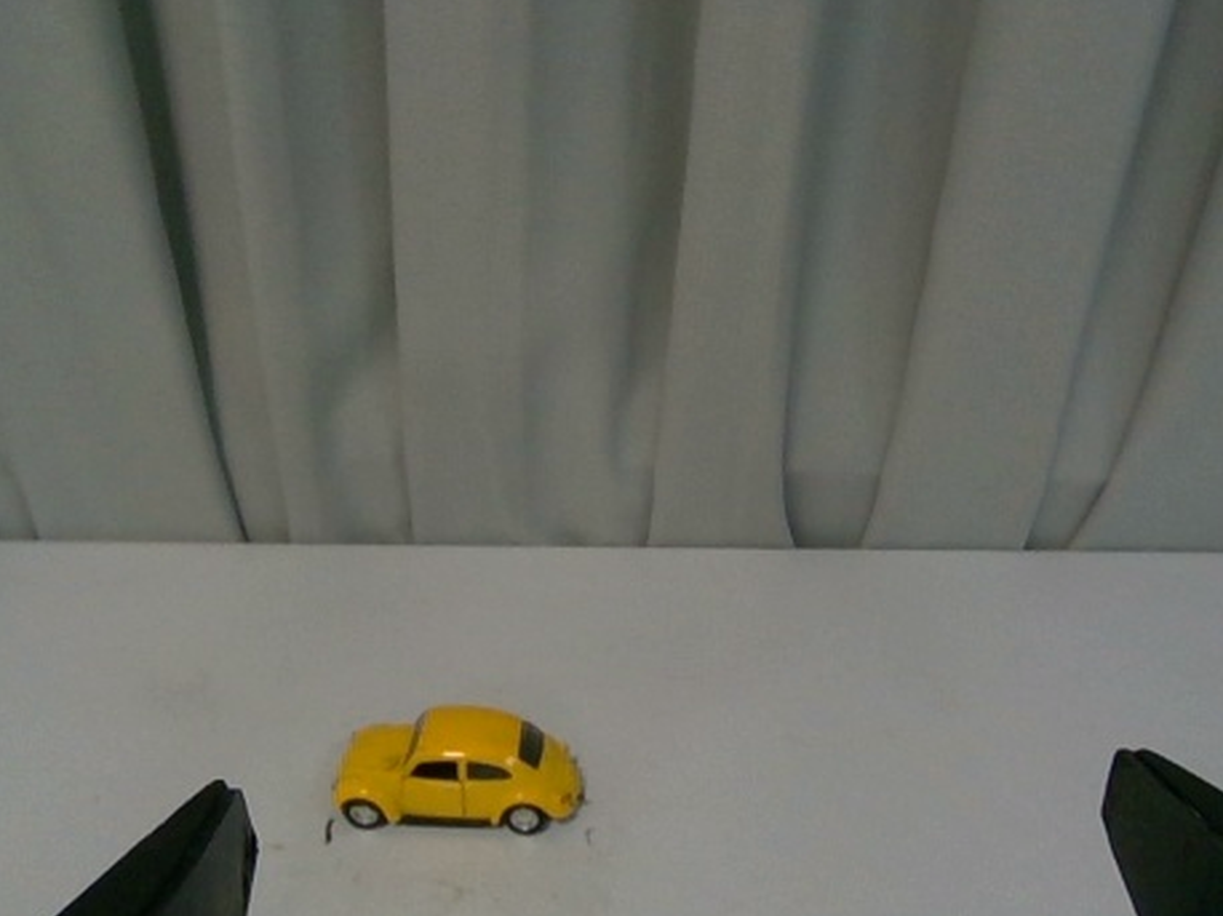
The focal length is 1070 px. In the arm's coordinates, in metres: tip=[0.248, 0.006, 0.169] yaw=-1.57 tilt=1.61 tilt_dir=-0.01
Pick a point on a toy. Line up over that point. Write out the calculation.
Toy: at (460, 770)
Where the gripper would land: below the image
Error right in the image ≈ -0.045 m
Error up in the image ≈ 0.254 m
Image right, in the arm's axes = (cos(yaw), sin(yaw)) = (cos(-1.57), sin(-1.57)) = (0.001, -1.000)
Image up, in the arm's axes = (-sin(yaw), cos(yaw)) = (1.000, 0.001)
Move = error right * image right + error up * image up = -0.045 * (0.001, -1.000) + 0.254 * (1.000, 0.001) = (0.254, 0.045) m
Goal = tip + move = (0.248, 0.006) + (0.254, 0.045) = (0.502, 0.051) m
Length of the move = sqrt(0.254^2 + 0.045^2) = 0.258 m
Lined up to begin with (within 0.02 m)? 0.258 >= 0.02, so no
